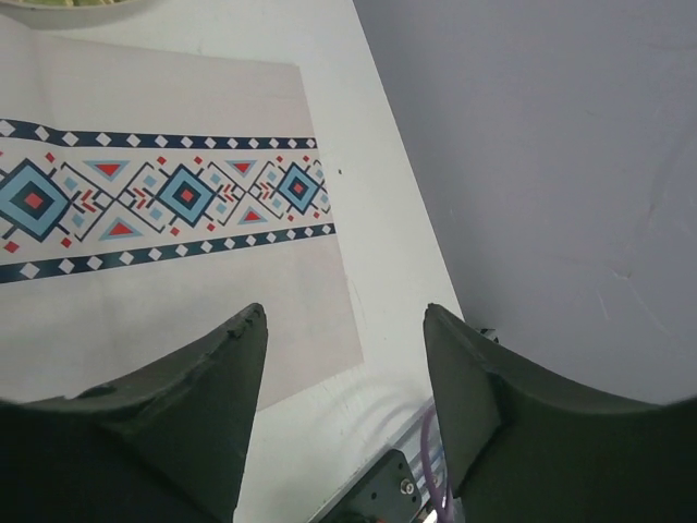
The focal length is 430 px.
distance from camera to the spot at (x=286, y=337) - 13.7 inches.
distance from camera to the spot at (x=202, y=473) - 3.0 inches.
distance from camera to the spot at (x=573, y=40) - 13.9 inches.
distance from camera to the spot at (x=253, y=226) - 13.3 inches.
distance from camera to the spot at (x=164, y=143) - 11.8 inches.
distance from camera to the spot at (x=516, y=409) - 2.5 inches.
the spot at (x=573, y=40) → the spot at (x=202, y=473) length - 16.4 inches.
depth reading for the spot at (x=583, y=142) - 15.0 inches.
